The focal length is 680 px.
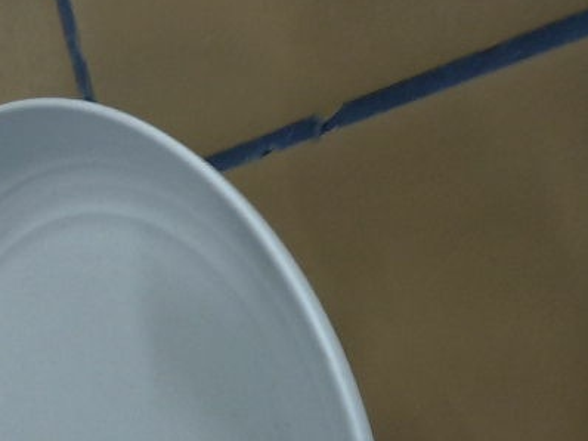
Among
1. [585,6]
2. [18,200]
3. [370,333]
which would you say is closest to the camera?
[585,6]

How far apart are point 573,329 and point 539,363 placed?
19 millimetres

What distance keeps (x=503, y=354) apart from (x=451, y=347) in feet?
0.068

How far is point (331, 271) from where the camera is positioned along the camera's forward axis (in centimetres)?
29.7

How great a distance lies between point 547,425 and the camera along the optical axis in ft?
0.851

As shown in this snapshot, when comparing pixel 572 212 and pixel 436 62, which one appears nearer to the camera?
pixel 572 212

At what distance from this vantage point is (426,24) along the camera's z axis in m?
0.274

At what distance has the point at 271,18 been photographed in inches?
12.19

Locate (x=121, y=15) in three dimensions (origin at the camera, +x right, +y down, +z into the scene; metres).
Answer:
(-0.089, -0.106, 0.353)

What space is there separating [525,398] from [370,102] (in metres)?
0.134

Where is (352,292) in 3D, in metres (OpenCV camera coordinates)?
(0.025, 0.031, 0.293)

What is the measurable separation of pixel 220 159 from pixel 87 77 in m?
0.098

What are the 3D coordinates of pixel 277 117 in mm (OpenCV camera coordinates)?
(-8, -47, 308)

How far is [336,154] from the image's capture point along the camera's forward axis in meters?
0.296

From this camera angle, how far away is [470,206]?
10.58 inches

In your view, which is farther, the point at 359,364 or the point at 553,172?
the point at 359,364

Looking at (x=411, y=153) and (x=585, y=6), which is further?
(x=411, y=153)

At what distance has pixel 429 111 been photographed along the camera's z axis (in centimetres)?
27.5

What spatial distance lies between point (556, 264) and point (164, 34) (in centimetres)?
21.3

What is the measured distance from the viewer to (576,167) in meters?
0.249

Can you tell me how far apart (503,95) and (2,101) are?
0.916 feet

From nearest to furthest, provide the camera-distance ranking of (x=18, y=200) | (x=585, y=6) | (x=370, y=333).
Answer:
(x=585, y=6) < (x=18, y=200) < (x=370, y=333)

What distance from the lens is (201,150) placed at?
0.324m
